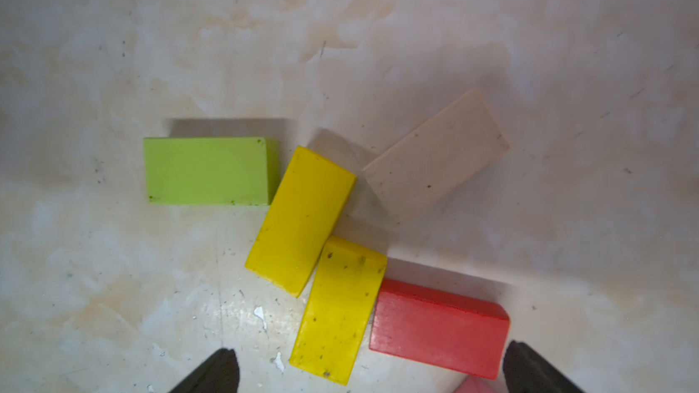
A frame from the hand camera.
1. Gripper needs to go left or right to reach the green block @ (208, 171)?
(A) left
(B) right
A
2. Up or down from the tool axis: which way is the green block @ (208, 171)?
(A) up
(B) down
A
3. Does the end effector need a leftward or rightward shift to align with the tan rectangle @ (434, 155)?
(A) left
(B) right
B
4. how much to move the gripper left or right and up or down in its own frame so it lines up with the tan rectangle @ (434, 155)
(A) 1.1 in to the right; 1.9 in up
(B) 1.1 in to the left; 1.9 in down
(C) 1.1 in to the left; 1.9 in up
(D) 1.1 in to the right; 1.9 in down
A
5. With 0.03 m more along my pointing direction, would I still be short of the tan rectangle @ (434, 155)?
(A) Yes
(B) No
A
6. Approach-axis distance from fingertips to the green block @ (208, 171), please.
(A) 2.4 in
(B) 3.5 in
A
